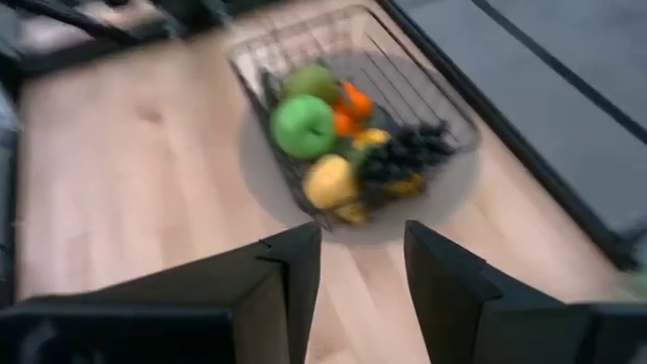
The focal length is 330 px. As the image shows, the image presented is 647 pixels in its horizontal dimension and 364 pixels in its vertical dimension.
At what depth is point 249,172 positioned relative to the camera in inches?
19.10

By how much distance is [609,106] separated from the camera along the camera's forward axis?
144.4 cm

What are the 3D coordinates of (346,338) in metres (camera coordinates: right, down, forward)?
(0.026, 0.184, 0.382)

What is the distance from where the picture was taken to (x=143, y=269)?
423 mm

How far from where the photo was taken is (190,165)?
494mm

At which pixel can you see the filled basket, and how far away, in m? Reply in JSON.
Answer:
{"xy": [353, 40], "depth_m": 0.609}

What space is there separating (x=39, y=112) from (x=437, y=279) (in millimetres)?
718

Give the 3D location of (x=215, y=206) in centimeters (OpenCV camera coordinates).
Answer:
(-15.2, 3.6, 46.3)

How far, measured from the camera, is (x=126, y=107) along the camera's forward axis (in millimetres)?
556

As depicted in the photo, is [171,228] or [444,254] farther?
[171,228]

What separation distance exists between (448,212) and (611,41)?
1.874 metres

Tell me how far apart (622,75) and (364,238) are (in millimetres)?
1815

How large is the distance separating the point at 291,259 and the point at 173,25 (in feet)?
2.310

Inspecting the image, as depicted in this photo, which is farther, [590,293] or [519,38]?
[519,38]

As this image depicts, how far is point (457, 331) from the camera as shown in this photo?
69 mm

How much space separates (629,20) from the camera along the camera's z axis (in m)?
1.677

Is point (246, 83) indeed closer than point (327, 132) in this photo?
No

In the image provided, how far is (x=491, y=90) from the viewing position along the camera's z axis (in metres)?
1.509
